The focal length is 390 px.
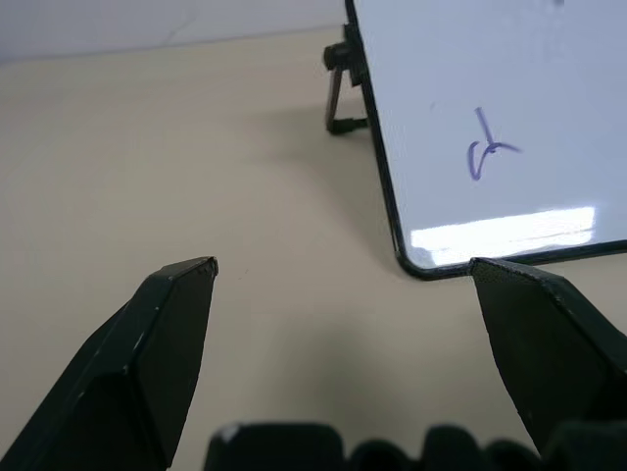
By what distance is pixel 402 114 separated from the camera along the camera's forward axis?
0.20 meters

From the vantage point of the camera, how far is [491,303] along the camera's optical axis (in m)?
0.09

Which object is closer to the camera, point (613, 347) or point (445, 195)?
point (613, 347)

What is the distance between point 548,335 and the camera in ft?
0.23

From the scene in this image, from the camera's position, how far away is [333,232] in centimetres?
22.1

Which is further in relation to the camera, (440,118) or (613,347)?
(440,118)

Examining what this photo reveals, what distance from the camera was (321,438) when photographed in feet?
0.17

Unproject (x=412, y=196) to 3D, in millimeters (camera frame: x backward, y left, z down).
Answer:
(-186, -48, -20)

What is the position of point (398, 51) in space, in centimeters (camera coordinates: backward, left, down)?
(-20.7, -4.6, -10.1)

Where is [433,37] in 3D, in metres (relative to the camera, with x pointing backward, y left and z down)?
(-0.208, -0.066, -0.109)

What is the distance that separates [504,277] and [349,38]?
0.17 metres

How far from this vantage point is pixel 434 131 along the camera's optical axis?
195 millimetres

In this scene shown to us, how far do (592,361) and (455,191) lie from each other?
5.27 inches

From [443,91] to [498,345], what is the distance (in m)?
0.15

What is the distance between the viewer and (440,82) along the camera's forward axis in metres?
0.20

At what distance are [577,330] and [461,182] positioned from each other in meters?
0.13

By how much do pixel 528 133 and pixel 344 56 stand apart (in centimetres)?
10.3

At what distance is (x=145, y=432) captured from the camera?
6.4cm

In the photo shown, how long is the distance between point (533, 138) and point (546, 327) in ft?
0.50

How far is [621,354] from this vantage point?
0.06 metres
